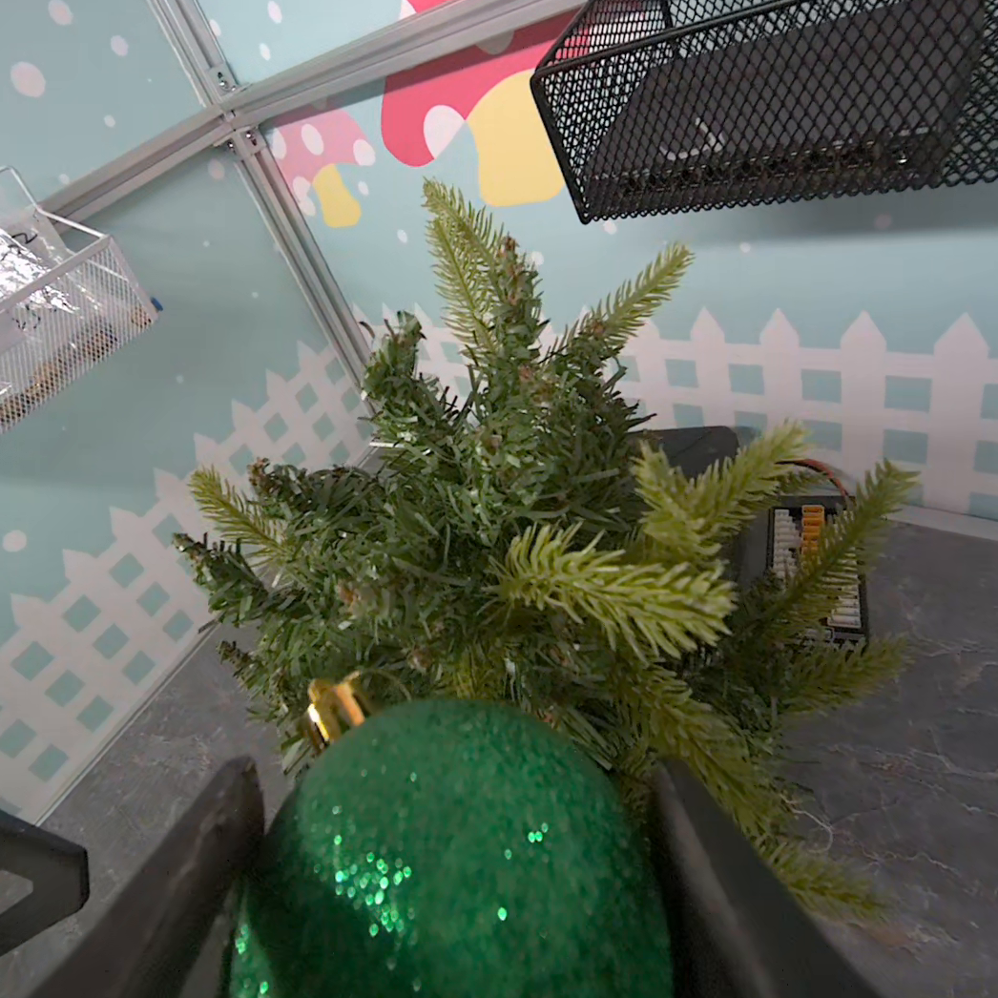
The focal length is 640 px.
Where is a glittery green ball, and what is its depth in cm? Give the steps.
Pixel: (452, 894)
Endpoints: (254, 867), (650, 867)
Apparent span = 650 - 254 = 396 px
Real span ~ 4.6 cm
Distance = focal length * real span / apparent span = 640 * 4.6 / 396 = 7.4 cm
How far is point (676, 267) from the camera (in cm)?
25.1
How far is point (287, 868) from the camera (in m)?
0.074
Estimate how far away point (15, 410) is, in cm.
52.4
